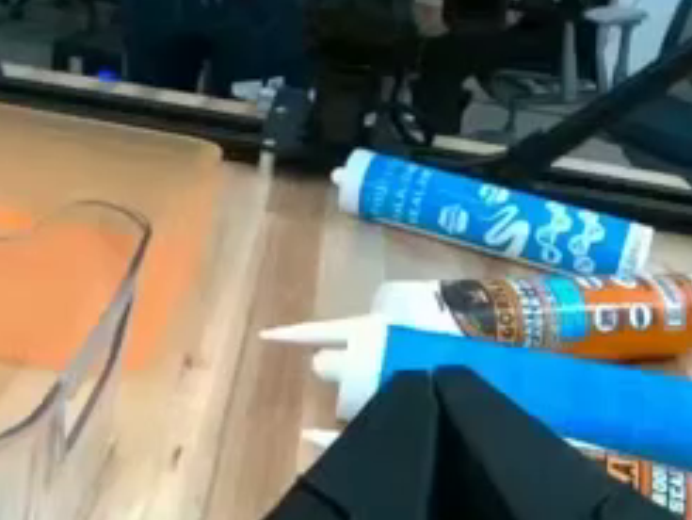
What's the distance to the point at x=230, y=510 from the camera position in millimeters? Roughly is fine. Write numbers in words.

three hundred sixty-three millimetres

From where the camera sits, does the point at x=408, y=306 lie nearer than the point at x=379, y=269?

yes

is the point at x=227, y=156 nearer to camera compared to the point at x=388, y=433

no

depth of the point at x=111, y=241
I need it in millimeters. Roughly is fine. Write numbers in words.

four hundred eighteen millimetres

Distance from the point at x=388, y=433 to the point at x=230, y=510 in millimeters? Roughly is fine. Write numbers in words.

two hundred ninety-three millimetres

